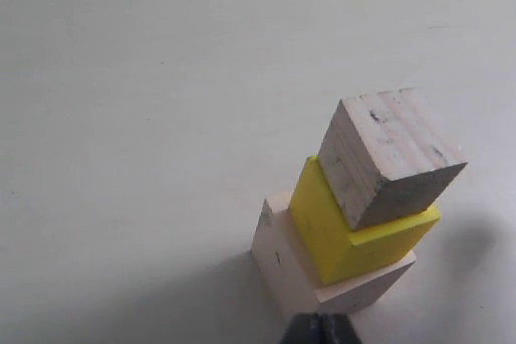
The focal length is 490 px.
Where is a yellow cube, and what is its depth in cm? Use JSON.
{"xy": [344, 253], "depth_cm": 26.9}
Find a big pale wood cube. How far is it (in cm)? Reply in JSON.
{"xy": [387, 161], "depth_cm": 22.8}
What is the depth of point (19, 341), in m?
0.33
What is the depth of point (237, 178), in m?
0.43
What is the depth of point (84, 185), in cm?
39.6
